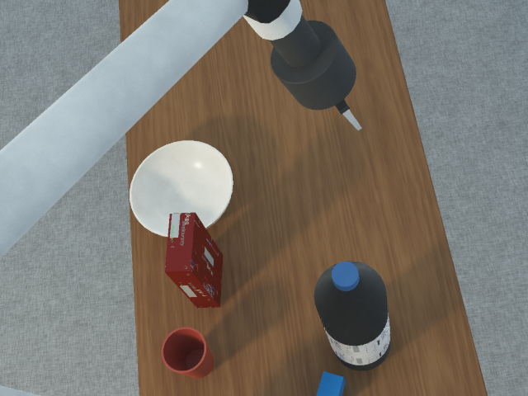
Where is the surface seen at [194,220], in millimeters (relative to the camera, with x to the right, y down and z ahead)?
(-99, 32, 1041)

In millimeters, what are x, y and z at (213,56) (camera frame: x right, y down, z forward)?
(-95, -264, 1377)

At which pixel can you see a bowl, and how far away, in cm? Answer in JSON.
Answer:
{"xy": [181, 185], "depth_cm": 126.8}

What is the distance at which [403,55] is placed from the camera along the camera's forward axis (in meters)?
2.372

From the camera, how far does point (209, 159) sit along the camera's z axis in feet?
4.102

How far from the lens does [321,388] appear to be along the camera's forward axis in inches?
41.33

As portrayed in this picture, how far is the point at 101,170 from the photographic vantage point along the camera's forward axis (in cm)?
239.2

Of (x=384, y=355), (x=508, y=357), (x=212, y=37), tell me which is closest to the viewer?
(x=212, y=37)

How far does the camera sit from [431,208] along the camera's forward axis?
3.852ft

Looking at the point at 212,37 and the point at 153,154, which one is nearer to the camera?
the point at 212,37

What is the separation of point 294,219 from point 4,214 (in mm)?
784

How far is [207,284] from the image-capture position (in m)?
1.094

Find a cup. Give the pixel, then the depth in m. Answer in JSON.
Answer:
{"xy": [187, 353], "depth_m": 1.135}

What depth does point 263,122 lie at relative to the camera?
4.253ft

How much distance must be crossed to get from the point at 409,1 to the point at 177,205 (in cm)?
151.5

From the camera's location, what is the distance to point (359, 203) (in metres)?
1.199

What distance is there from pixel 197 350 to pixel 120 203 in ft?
4.124

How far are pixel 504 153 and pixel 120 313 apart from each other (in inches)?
48.12

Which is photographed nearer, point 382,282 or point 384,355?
point 382,282
